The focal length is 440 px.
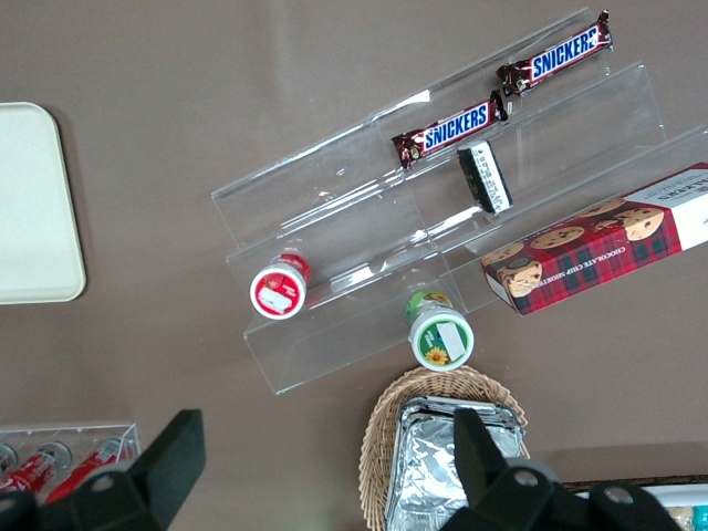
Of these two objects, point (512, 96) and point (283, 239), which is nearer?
point (512, 96)

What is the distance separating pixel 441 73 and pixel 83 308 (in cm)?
56.8

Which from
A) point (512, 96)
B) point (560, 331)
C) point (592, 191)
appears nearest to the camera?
point (512, 96)

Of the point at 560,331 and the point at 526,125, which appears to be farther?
the point at 560,331

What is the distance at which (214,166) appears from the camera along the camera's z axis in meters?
0.562

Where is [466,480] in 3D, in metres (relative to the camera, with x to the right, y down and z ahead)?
(0.029, 0.061, 0.123)

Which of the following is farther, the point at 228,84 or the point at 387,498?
the point at 387,498

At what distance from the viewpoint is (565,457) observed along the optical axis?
0.655 meters

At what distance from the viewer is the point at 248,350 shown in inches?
24.41

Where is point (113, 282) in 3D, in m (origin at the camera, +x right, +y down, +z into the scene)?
(-0.336, 0.028, 0.600)

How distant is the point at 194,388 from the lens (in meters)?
0.633

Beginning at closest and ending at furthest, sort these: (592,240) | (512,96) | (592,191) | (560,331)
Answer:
1. (592,240)
2. (512,96)
3. (592,191)
4. (560,331)

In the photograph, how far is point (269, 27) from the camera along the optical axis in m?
0.529

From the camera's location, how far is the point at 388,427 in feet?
2.025

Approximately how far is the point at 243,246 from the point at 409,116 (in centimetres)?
27.0

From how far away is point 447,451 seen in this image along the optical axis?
563 millimetres

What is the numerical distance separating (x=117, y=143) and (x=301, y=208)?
24.5 cm

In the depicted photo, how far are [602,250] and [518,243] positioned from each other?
0.101 metres

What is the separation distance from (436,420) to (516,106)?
40.3cm

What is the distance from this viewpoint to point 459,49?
1.742 ft

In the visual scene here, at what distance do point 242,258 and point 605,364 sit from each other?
523 mm

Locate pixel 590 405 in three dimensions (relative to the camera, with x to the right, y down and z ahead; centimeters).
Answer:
(33.1, 20.7, 63.8)

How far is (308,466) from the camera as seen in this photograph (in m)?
0.658
